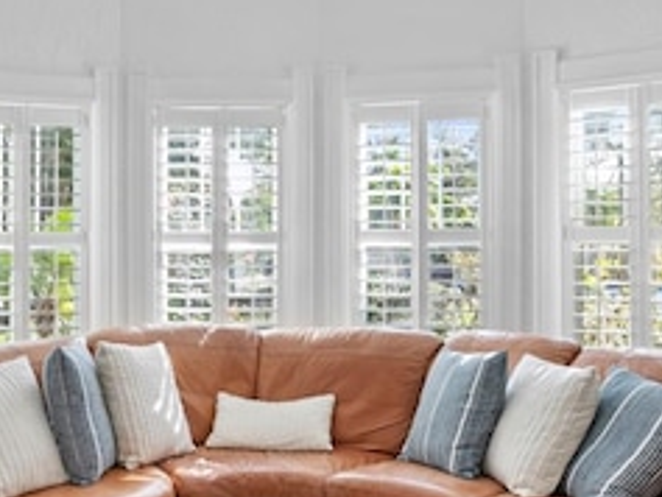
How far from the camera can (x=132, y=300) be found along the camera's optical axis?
16.5 ft

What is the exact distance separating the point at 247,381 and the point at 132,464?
0.74 metres

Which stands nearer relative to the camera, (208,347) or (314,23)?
(208,347)

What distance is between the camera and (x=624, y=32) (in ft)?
15.7

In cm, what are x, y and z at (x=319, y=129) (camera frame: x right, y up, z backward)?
(-7, 64, -514)

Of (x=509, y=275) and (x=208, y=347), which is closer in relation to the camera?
(x=208, y=347)

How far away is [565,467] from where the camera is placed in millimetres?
3243

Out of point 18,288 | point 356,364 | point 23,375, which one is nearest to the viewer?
point 23,375

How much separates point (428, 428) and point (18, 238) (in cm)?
246

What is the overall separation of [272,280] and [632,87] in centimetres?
206

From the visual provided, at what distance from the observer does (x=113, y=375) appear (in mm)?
3631

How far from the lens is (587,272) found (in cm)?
487

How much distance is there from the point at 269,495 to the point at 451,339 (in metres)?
1.08

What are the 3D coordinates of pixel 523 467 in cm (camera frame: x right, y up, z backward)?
(63, -73, -326)

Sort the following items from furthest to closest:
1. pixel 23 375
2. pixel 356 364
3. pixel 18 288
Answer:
1. pixel 18 288
2. pixel 356 364
3. pixel 23 375

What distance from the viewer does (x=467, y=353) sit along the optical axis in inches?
153

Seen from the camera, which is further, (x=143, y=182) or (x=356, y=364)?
(x=143, y=182)

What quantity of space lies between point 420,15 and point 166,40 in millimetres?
1370

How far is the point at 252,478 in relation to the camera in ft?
11.4

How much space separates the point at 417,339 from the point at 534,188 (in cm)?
127

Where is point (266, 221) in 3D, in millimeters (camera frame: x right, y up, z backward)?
(-363, 146, -5161)

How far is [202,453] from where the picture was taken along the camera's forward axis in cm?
373

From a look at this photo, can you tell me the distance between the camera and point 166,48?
508cm
